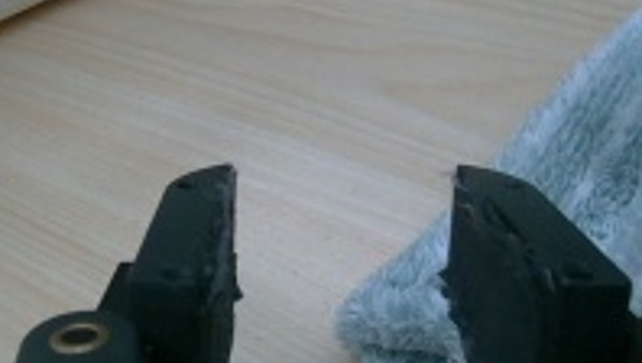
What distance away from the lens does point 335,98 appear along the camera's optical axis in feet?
0.741

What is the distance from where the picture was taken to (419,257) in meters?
0.156

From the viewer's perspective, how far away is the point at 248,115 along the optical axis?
0.741ft

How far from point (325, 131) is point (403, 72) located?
1.36 inches

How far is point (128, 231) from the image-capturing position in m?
0.199

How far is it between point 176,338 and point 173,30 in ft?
0.684

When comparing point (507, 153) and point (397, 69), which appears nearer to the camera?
point (507, 153)

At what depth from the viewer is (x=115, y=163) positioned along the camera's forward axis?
0.219m

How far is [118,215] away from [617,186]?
13.3 cm

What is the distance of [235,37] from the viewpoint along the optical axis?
0.836 ft

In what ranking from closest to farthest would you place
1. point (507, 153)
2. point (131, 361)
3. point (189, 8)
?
point (131, 361)
point (507, 153)
point (189, 8)

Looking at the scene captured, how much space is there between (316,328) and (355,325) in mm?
23

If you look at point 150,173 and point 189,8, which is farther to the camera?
point 189,8

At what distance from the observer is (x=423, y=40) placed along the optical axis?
0.240m

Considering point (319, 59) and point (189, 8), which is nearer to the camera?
point (319, 59)

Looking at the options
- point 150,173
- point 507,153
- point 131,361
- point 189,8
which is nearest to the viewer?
point 131,361

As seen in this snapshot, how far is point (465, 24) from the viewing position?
0.243 m

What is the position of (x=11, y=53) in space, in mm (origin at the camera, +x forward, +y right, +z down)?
(267, -121, -50)

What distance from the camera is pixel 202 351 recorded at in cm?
7.3

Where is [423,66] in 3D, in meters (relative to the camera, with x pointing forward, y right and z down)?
(0.231, 0.033, -0.037)

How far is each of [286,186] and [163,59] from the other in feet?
0.264

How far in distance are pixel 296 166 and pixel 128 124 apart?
0.062 metres

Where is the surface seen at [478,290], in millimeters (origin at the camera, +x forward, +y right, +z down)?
(91, 20, 14)
